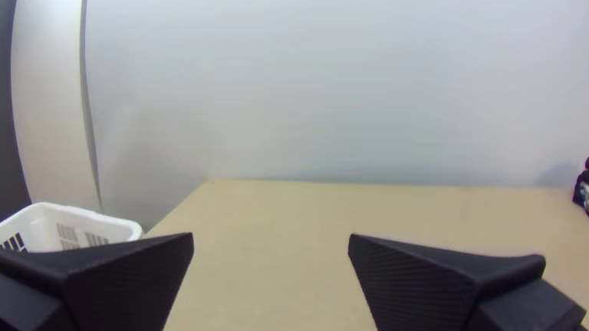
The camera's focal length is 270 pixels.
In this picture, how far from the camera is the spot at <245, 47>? 509 mm
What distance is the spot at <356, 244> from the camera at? 103 mm
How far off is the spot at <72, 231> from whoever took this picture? 402 mm
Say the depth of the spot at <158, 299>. 69 mm
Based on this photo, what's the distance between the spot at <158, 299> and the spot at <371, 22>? 576 mm
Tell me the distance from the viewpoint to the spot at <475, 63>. 486 mm
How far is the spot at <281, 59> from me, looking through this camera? 515 mm
